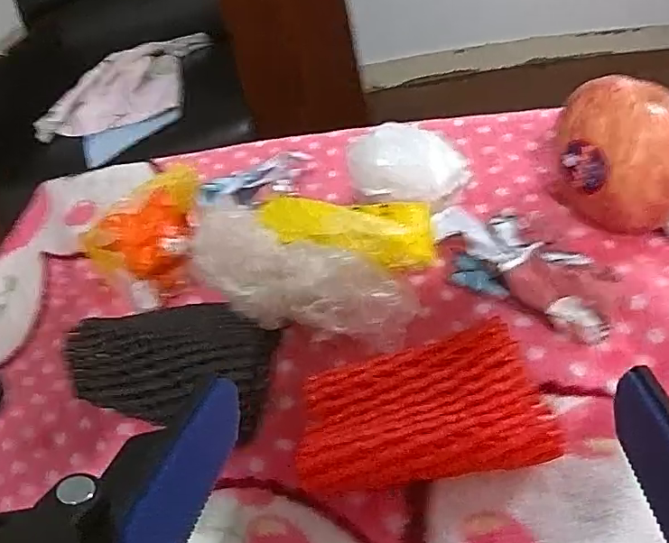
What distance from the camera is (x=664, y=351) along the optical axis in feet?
0.659

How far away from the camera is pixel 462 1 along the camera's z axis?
1.407 metres

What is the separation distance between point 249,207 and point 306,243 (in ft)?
0.222

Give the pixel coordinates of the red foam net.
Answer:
[423, 406]

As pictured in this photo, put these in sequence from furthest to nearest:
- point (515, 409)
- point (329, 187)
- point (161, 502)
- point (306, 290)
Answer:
1. point (329, 187)
2. point (306, 290)
3. point (515, 409)
4. point (161, 502)

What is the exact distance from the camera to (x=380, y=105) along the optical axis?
150.4cm

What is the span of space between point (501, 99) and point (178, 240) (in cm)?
131.1

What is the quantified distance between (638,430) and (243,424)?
0.533 ft

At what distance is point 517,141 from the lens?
0.326 meters

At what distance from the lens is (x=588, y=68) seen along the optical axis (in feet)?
4.698

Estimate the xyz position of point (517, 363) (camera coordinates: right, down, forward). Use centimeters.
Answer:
(7.0, 3.7, 20.5)

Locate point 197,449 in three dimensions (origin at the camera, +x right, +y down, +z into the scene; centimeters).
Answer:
(-2.7, 3.4, 10.0)

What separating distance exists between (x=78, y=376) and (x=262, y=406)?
89 mm

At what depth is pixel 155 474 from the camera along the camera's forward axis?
85 mm

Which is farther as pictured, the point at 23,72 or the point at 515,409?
the point at 23,72

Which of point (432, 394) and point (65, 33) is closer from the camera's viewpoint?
point (432, 394)

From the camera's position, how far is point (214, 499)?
211 mm

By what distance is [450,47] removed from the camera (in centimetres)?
150.5
